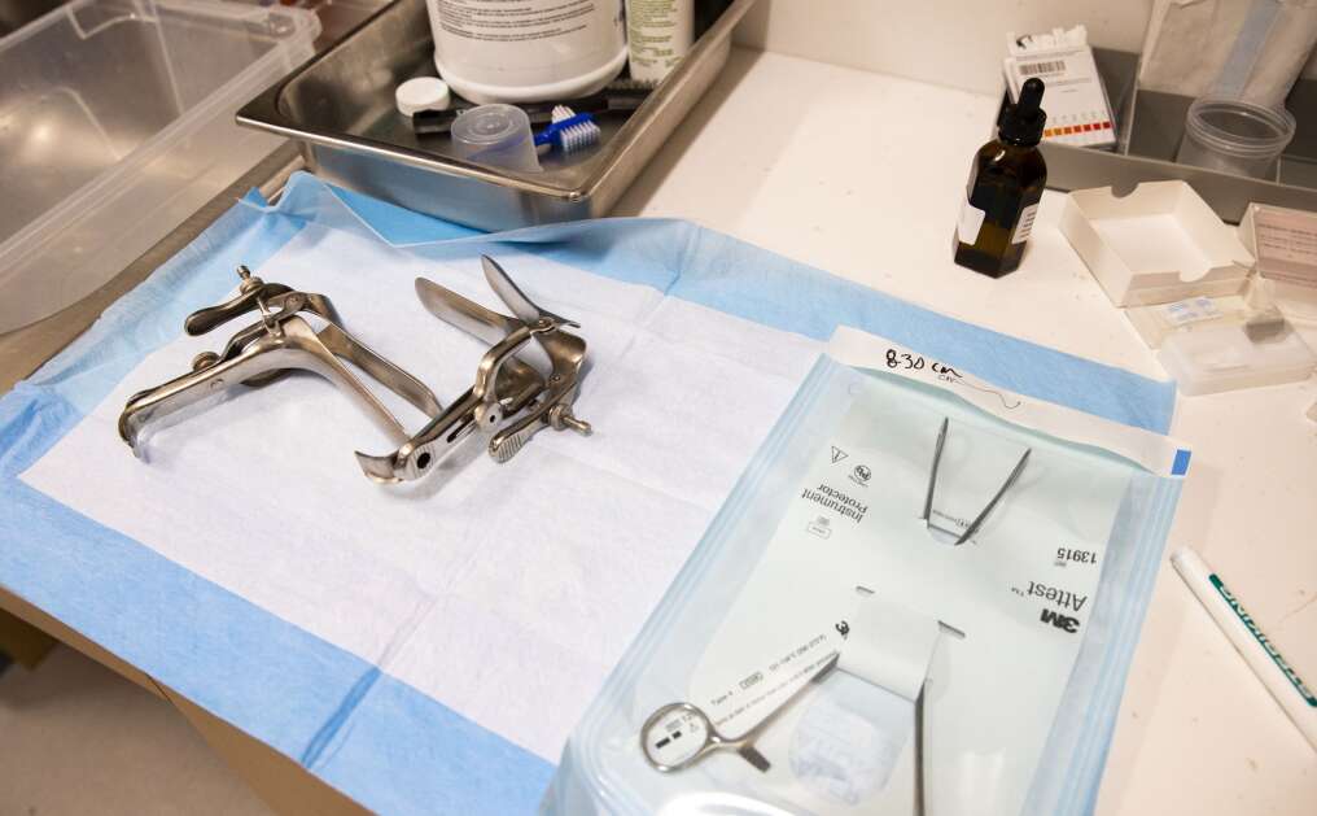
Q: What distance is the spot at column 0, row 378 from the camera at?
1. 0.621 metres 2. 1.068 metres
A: 1
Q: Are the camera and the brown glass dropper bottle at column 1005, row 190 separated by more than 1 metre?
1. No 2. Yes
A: 1
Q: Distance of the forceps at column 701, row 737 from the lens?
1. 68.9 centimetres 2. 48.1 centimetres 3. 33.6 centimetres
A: 2
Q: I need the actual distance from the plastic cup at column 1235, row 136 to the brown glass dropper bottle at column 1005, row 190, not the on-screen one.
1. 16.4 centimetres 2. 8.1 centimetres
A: 1
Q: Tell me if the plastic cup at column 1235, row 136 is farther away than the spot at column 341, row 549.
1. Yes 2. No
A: 1
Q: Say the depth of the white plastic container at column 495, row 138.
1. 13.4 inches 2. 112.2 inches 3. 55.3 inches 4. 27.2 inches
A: 4
